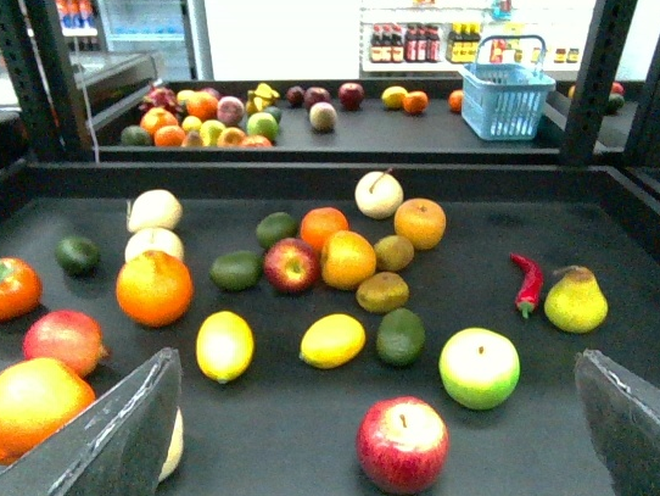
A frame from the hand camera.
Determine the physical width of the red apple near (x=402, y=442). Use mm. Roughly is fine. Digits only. 84
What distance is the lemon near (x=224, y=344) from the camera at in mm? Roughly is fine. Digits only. 574
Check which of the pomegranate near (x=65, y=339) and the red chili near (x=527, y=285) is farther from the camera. red chili
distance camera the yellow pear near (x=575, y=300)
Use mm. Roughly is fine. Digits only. 649
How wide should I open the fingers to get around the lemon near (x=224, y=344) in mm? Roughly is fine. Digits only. 71
